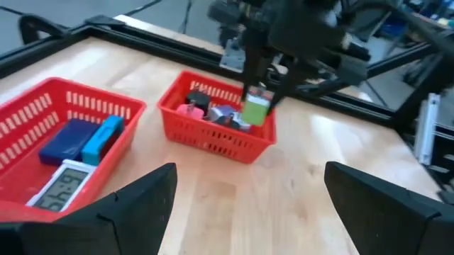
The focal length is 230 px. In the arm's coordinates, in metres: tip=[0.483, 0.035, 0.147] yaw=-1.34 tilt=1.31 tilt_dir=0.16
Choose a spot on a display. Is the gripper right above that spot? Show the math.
Display: at (60, 185)
Going straight down, the gripper lands: below the picture
Gap right in the picture ~ -0.137 m
Gap up in the picture ~ 0.062 m
Picture right, in the arm's axes = (cos(yaw), sin(yaw)) = (cos(-1.34), sin(-1.34)) = (0.229, -0.973)
Picture up, in the arm's axes = (-sin(yaw), cos(yaw)) = (0.973, 0.229)
Move = gap right * picture right + gap up * picture up = -0.137 * (0.229, -0.973) + 0.062 * (0.973, 0.229) = (0.029, 0.147) m
Goal = tip + move = (0.483, 0.035) + (0.029, 0.147) = (0.512, 0.182) m
Distance to move = sqrt(0.029**2 + 0.147**2) = 0.150 m
Lined up (within 0.02 m)? 0.150 >= 0.02, so no
